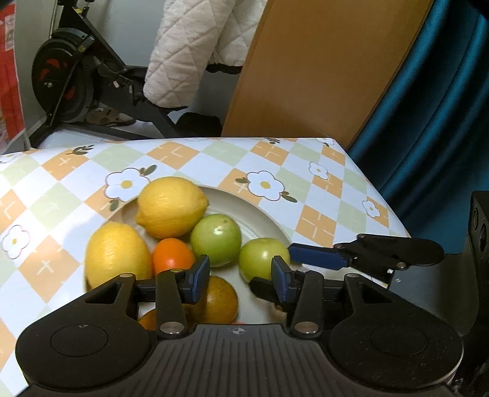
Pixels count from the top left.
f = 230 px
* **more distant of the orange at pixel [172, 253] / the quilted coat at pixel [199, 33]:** The quilted coat
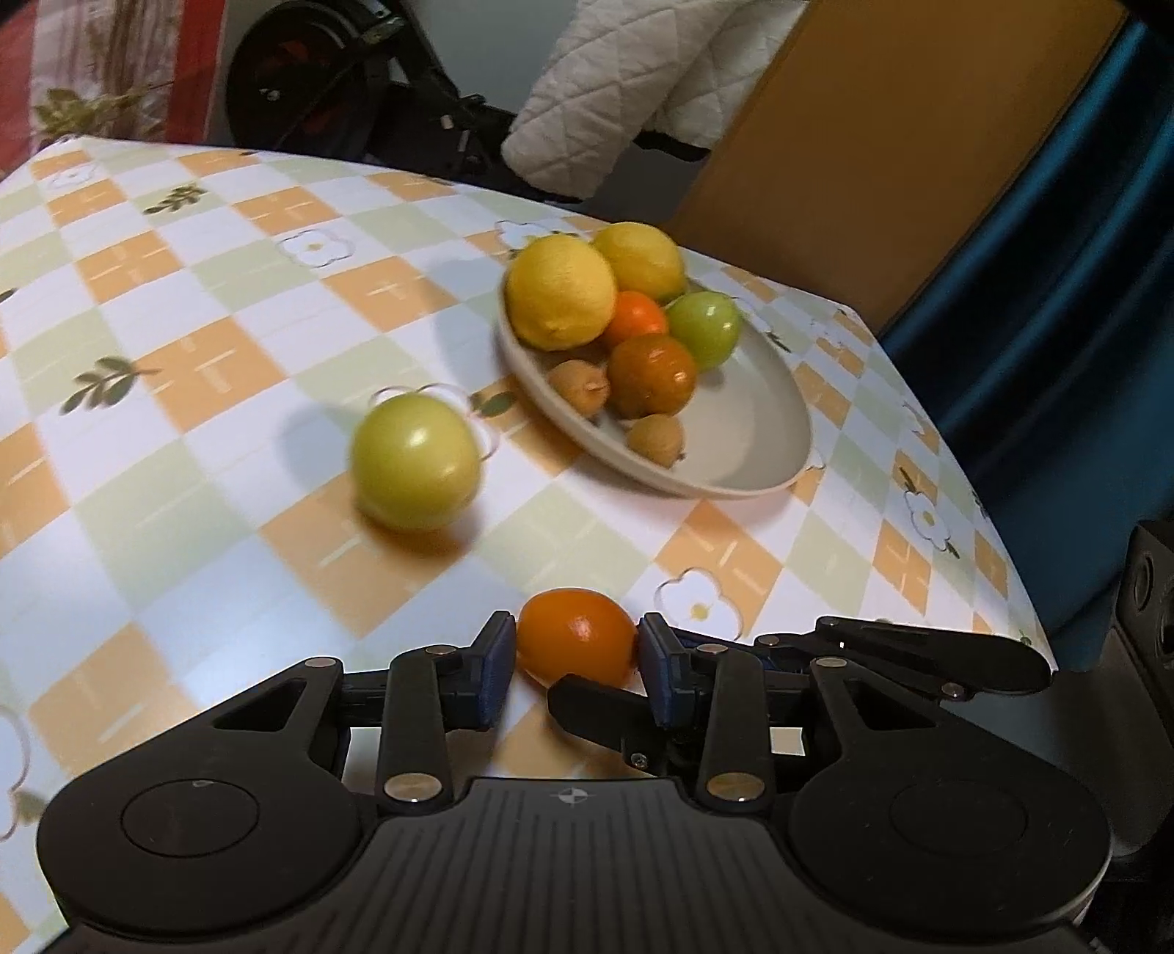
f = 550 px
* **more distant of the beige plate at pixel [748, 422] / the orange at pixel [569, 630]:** The beige plate
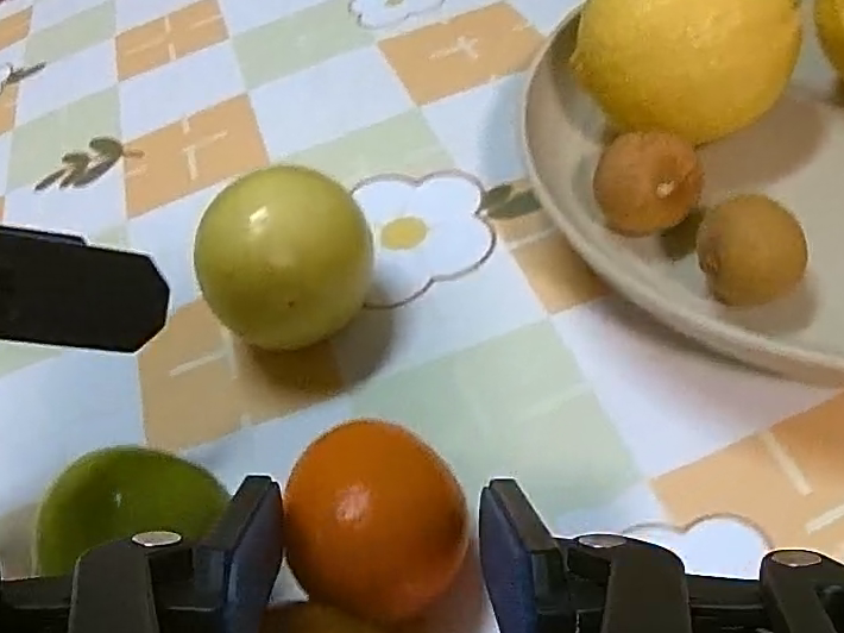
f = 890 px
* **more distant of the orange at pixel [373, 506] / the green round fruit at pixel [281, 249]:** The green round fruit
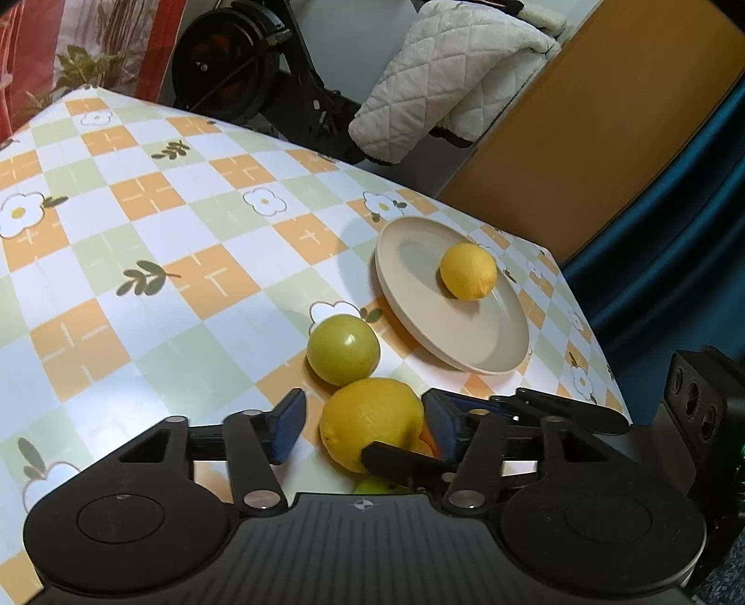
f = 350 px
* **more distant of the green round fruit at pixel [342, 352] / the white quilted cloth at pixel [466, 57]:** The white quilted cloth
